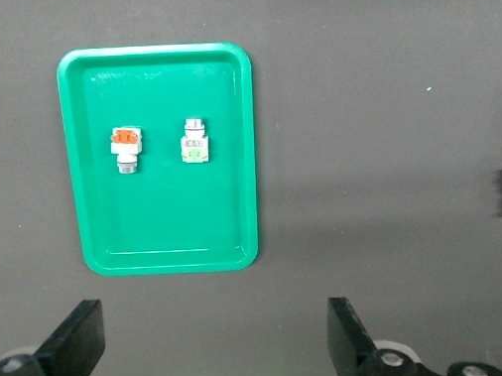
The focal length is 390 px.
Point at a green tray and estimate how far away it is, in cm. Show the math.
Location: (175, 216)
Opposite edges: (153, 45), (164, 273)
Size in the image = sqrt((164 - 153)^2 + (273 - 45)^2) = 228 px
Actual size: about 33.4 cm
Distance = focal length * actual size / size in the image = 390 * 33.4 / 228 = 57.1 cm
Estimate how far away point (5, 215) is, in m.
0.59
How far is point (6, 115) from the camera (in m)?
0.56
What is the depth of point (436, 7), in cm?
53.5
